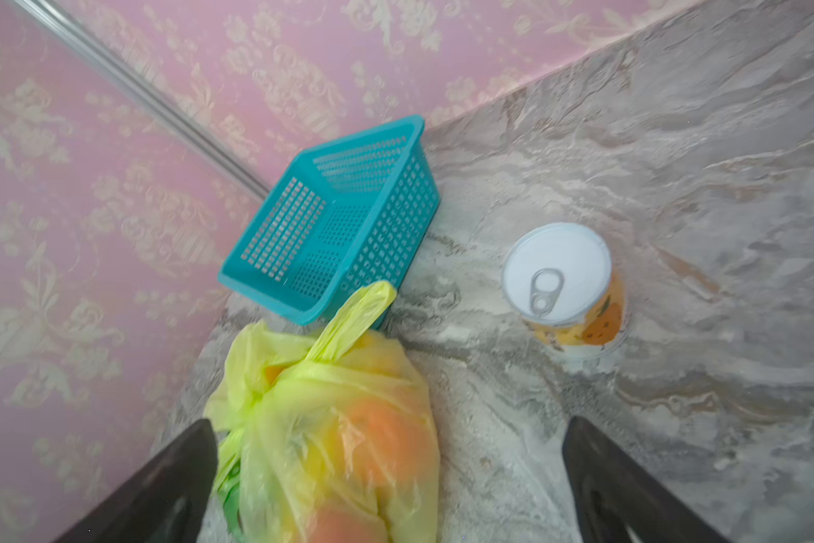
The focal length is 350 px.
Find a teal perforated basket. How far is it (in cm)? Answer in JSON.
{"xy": [336, 231], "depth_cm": 61.8}
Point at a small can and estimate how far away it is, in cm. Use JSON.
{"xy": [563, 285], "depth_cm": 23.7}
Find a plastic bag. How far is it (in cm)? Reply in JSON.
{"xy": [326, 486], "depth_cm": 23.4}
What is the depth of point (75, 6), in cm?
66.9
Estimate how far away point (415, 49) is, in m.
0.53
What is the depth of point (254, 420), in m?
0.29
